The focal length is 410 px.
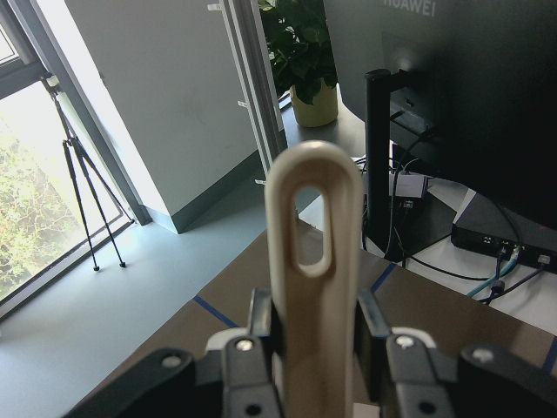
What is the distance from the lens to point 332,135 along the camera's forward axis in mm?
2481

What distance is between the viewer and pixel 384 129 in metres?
0.659

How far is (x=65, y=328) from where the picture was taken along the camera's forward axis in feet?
5.632

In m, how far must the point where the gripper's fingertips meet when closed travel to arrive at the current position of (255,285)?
0.532

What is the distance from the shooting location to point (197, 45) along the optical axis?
5.750ft

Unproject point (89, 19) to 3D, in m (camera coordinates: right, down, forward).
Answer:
(-0.687, -0.660, 1.420)

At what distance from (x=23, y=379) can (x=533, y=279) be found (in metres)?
1.771

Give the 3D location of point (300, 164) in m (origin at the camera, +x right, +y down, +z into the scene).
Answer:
(0.005, -0.013, 0.124)

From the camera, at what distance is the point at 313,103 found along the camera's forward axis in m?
2.437

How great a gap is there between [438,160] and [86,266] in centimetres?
183.2

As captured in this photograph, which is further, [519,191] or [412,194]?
[412,194]

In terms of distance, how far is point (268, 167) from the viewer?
0.691 meters

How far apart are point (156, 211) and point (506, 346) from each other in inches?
71.27

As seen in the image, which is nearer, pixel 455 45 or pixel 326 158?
pixel 326 158

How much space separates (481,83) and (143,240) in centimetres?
184.4

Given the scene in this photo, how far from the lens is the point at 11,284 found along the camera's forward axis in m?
1.871

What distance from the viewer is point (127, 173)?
198.1cm

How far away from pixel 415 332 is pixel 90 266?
2.131 m

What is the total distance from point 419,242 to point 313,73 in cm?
170.8

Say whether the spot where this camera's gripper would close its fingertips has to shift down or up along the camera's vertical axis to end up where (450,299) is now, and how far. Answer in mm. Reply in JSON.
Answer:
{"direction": "down", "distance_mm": 94}

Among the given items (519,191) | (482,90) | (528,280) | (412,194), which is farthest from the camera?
(412,194)

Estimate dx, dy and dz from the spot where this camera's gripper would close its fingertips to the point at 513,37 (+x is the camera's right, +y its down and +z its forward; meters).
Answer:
(0.241, -0.228, 0.290)

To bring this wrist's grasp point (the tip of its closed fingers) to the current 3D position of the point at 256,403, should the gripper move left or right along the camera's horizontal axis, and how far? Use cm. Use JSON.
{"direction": "left", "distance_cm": 1.7}

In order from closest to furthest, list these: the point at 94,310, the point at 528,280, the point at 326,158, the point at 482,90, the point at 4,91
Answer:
the point at 326,158, the point at 482,90, the point at 528,280, the point at 4,91, the point at 94,310

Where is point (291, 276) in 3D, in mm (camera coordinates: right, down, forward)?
(2, 24, 140)

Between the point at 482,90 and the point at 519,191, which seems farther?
the point at 519,191

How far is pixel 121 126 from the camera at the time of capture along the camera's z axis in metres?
1.679
